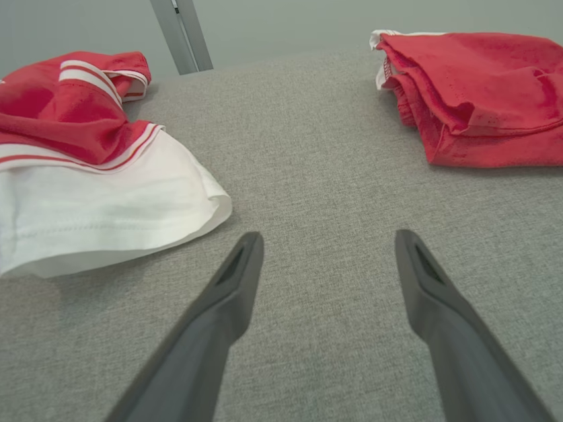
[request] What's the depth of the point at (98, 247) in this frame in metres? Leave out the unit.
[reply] 0.172
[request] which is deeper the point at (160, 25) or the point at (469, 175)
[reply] point at (160, 25)
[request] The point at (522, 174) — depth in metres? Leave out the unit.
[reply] 0.198
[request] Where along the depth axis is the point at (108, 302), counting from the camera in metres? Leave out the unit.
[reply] 0.184
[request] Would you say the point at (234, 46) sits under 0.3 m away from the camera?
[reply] No.
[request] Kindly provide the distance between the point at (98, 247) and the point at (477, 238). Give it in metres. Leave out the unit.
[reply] 0.197
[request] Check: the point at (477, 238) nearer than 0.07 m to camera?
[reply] No.
